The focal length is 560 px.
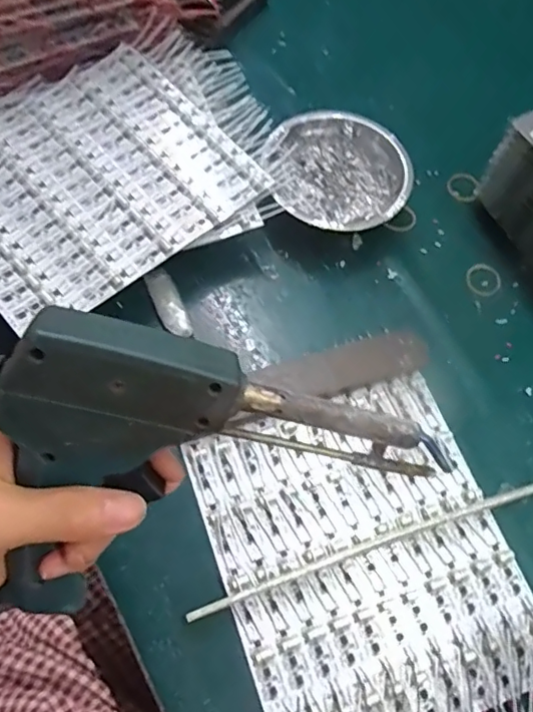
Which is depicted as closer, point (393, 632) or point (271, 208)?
point (393, 632)

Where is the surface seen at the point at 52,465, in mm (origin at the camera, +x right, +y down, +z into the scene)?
(-86, 44, 222)

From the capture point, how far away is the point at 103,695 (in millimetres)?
419

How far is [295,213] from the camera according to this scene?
18.25 inches

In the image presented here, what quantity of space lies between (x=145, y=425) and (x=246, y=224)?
269 mm

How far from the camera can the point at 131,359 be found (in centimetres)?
20.0

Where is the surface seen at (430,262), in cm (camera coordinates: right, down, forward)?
(14.4, -8.1, 49.6)

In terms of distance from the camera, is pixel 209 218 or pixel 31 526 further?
pixel 209 218

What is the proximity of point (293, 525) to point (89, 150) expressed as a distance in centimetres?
33.7

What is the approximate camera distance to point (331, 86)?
0.586m

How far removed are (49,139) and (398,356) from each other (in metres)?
0.334

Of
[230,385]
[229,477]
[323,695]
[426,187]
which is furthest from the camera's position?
[426,187]

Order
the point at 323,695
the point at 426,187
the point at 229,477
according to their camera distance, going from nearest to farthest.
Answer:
the point at 323,695, the point at 229,477, the point at 426,187

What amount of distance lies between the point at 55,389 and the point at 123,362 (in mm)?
28

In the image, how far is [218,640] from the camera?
35.2cm

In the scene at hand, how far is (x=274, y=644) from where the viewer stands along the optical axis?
1.163 feet

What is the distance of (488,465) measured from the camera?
423mm

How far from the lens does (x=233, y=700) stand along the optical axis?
1.124ft

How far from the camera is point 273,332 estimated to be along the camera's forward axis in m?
0.460

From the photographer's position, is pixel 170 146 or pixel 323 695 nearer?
pixel 323 695

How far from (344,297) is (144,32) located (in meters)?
0.296

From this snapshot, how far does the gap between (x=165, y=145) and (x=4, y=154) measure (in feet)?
0.422

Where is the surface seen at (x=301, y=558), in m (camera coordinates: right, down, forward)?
(0.024, 0.138, 0.378)
